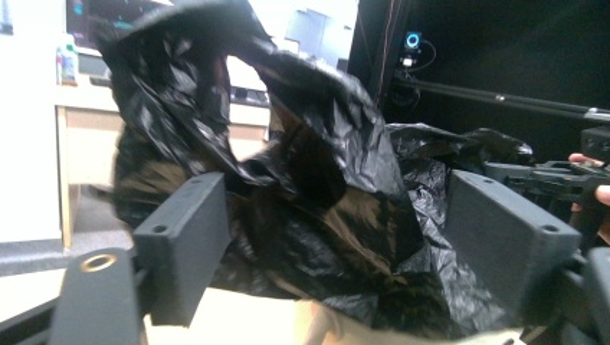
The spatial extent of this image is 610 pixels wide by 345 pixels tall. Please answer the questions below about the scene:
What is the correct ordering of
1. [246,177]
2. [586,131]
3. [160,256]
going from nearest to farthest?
[160,256]
[246,177]
[586,131]

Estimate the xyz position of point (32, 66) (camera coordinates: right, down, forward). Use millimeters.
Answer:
(-1024, -396, 1160)

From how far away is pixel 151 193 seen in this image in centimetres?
11.8

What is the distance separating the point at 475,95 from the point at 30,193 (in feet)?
6.32

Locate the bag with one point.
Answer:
(317, 178)

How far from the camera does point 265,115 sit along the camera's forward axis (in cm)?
173.7

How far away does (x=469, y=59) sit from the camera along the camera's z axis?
1.38 m

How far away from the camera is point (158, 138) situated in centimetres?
10.3

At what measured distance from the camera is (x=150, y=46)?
0.10 m

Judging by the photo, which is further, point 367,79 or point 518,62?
point 367,79

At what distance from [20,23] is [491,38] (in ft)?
5.89

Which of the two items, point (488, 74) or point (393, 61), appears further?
point (393, 61)

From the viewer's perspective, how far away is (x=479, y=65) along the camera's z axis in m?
1.33

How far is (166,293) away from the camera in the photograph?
69 millimetres

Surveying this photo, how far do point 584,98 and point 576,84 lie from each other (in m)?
0.06

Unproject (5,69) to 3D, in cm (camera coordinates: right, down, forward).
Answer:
(-108.7, -37.2, 112.4)

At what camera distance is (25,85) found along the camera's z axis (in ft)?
3.83

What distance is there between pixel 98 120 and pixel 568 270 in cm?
161.8
